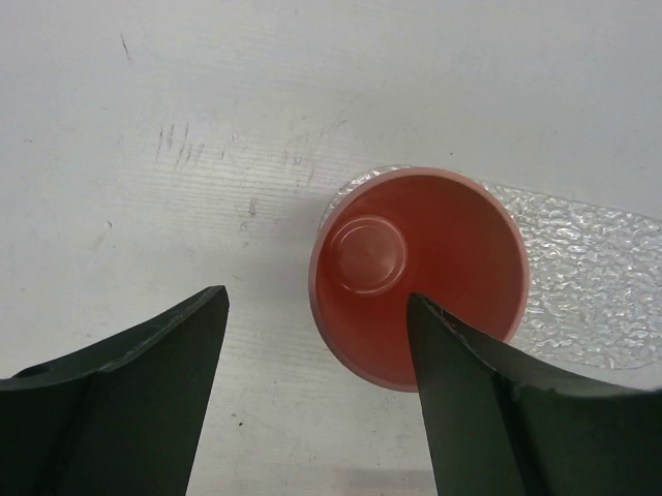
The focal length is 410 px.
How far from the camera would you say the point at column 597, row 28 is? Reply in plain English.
283 millimeters, roughly.
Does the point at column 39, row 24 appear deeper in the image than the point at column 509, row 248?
yep
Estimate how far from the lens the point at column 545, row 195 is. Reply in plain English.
Around 292 millimeters.
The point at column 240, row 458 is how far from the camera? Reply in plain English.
The camera is 296 millimeters from the point at column 240, row 458.
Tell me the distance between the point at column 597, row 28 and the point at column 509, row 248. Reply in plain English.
Roughly 229 millimeters.
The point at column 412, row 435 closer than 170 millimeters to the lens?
nope
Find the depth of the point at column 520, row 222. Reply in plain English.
The point at column 520, row 222 sits about 292 millimeters away.
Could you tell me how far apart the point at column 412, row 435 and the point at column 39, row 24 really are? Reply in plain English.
My estimate is 380 millimeters.
